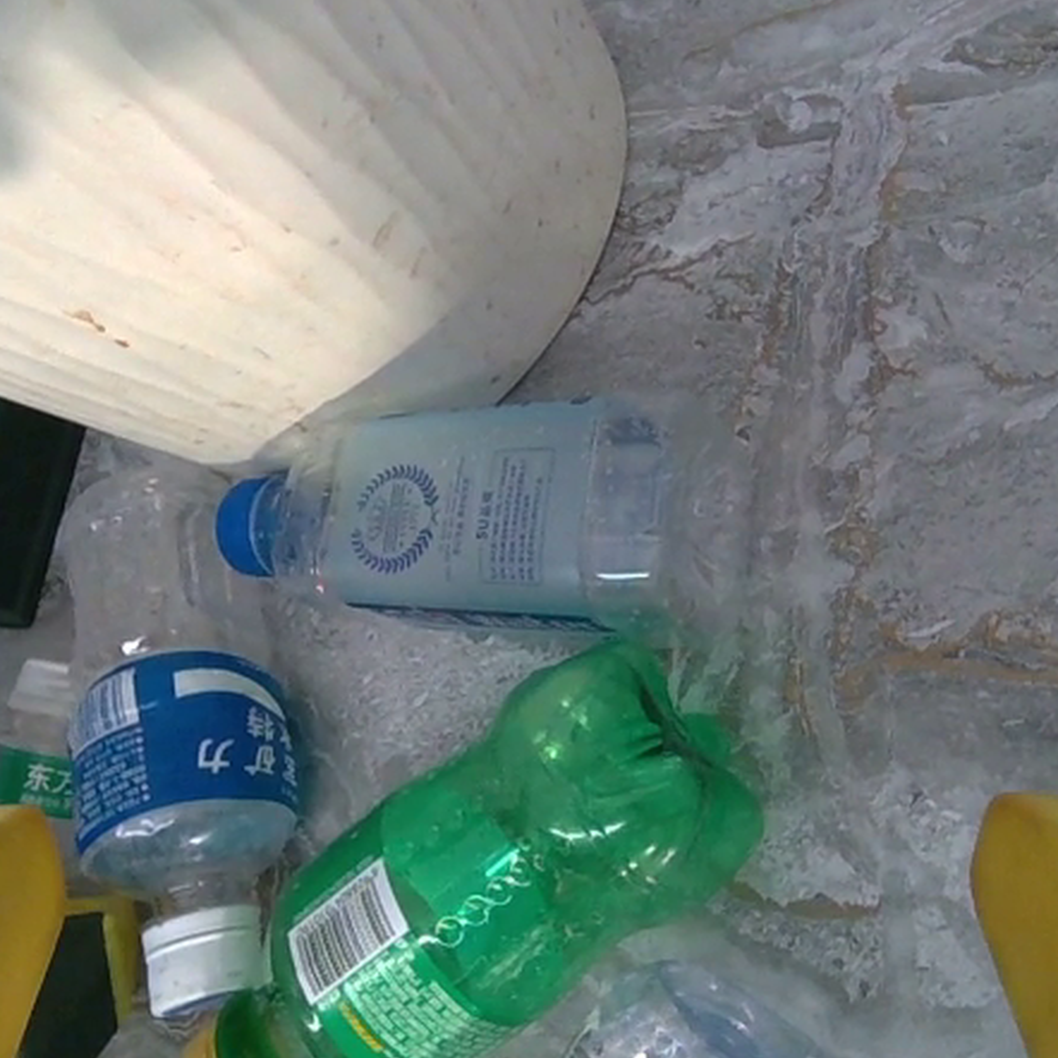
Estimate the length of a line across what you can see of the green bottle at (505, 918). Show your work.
Actual size ≈ 5.6 cm
Edges: (412, 783), (560, 998)
Apparent size = √((560 − 412)² + (998 − 783)²) = 261 px
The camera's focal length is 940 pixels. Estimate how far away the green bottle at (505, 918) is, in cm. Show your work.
Depth = focal length × actual size ÷ apparent size = 940 × 5.6 ÷ 261 = 20.2 cm
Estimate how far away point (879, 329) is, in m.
0.247
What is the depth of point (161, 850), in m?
0.258
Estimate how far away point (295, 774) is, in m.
0.303
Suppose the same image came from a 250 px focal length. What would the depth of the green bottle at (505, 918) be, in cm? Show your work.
Depth = focal length × actual size ÷ apparent size = 250 × 5.6 ÷ 261 = 5.4 cm
